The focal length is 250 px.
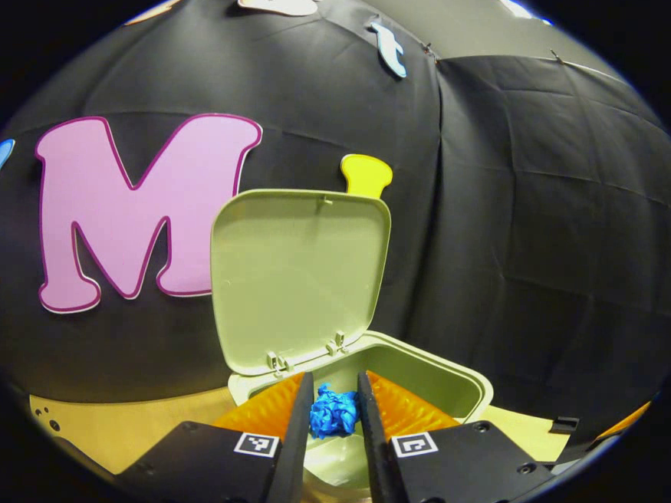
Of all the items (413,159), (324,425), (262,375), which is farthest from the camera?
(413,159)

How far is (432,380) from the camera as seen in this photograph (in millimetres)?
219

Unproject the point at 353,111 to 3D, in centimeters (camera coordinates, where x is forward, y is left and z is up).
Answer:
(46.7, -4.2, 35.7)

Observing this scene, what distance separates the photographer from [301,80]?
363mm

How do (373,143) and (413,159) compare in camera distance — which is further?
(413,159)

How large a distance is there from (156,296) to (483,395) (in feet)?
1.39

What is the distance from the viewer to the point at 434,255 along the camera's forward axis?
737 mm

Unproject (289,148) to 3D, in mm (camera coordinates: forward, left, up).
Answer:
(382, 77, 201)

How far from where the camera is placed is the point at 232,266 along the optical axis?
7.01 inches

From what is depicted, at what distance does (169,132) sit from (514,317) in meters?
0.91

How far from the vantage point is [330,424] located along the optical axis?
0.09m

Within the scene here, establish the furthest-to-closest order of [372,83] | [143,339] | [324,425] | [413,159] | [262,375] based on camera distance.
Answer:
[413,159], [372,83], [143,339], [262,375], [324,425]

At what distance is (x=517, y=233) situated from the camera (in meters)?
0.58

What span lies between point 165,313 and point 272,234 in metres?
0.26

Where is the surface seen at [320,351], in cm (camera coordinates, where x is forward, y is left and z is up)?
(25.4, 1.7, -12.7)

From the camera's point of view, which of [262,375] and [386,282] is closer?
[262,375]

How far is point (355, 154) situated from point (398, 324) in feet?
1.85

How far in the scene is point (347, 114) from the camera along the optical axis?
458 millimetres

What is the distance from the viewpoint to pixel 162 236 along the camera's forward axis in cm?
27.3

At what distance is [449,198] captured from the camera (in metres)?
0.72

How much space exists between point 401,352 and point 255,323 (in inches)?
6.55

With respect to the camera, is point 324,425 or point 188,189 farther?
point 188,189

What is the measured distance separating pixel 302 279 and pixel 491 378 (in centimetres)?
81.0
